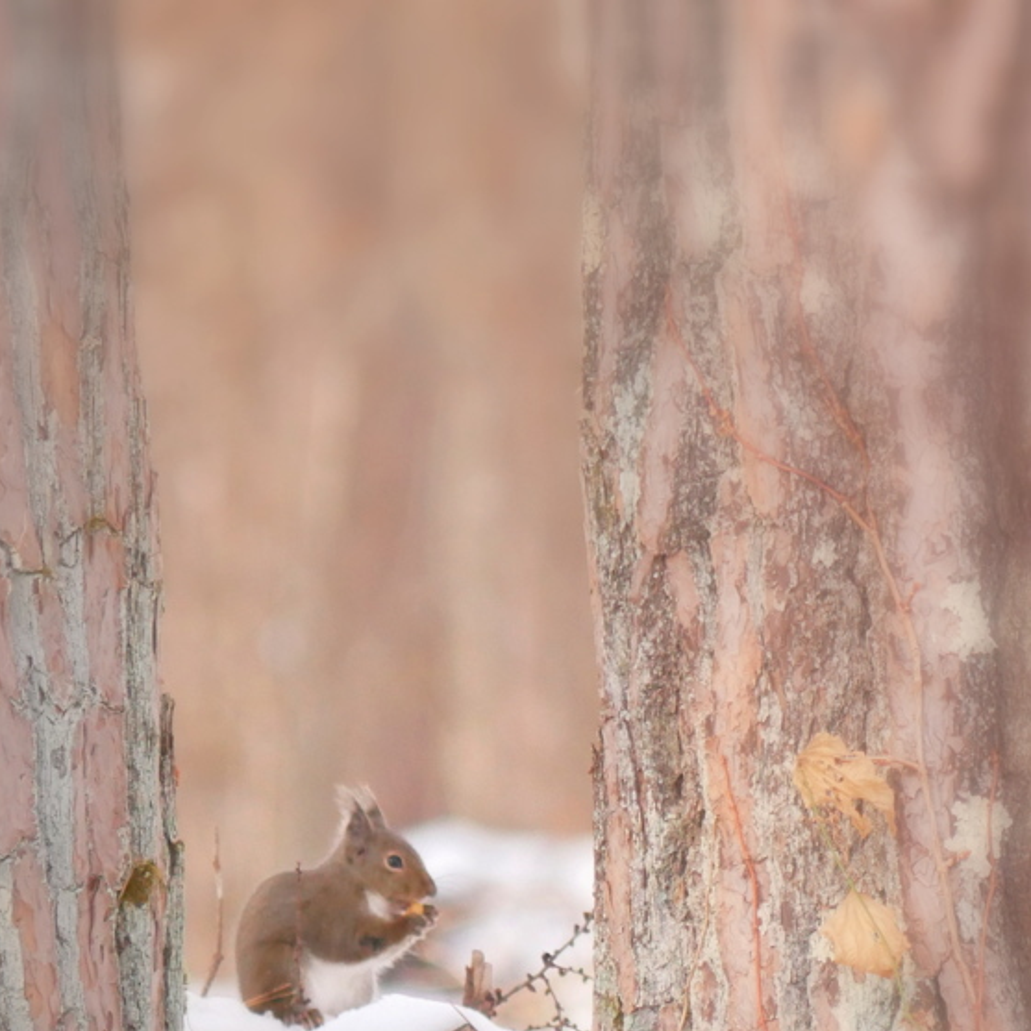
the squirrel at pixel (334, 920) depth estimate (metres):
1.43
